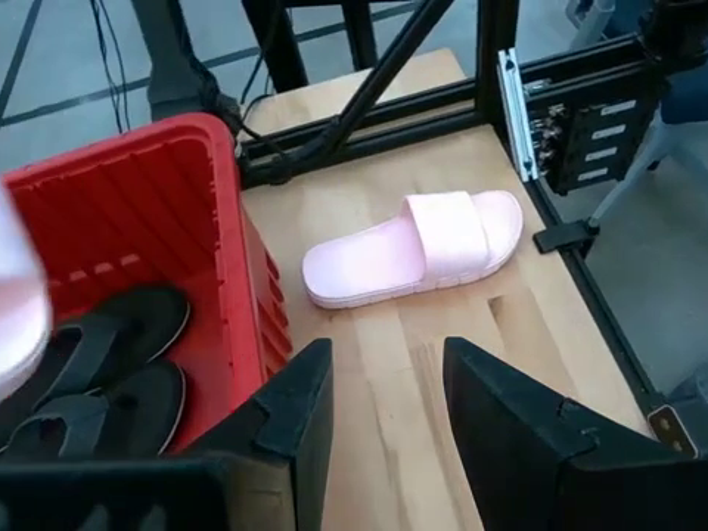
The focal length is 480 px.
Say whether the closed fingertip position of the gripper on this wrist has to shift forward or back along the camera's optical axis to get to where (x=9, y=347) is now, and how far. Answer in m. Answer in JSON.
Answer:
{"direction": "forward", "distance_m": 0.101}

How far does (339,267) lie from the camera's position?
52.2cm

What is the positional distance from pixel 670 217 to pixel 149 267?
1469 millimetres

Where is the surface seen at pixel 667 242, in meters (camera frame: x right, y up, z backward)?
(0.901, 0.066, -1.380)

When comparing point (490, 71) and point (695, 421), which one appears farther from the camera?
point (490, 71)

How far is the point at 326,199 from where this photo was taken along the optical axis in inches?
24.29

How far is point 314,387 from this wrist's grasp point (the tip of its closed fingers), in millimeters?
34

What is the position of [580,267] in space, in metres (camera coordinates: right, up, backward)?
(0.240, -0.002, -0.509)

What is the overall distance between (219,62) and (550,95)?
1895mm

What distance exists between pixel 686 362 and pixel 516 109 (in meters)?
1.00

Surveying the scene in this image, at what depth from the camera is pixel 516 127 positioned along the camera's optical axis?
1.871 ft

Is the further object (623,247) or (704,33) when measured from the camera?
(623,247)

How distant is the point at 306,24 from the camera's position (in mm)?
2185

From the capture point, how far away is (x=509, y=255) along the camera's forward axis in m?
0.52

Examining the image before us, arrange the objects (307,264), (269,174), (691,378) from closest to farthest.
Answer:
(307,264), (269,174), (691,378)

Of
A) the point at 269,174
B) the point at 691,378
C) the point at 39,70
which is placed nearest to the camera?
the point at 269,174

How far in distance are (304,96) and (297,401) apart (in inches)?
28.02

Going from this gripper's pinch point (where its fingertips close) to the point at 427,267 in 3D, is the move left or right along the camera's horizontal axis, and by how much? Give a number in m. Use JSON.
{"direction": "right", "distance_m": 0.066}

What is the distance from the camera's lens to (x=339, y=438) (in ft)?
1.49

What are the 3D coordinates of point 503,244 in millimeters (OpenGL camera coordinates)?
(157, 22, -504)

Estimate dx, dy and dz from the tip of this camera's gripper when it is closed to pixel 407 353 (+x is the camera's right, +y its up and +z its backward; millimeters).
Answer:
(47, -69, -379)

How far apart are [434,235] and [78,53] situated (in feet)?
9.13

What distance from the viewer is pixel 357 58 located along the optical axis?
1.48 metres

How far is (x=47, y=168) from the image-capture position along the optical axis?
1.397 feet

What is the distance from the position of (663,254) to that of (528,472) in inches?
61.06

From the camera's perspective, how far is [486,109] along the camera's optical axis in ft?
2.04

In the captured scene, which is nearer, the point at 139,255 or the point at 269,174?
the point at 139,255
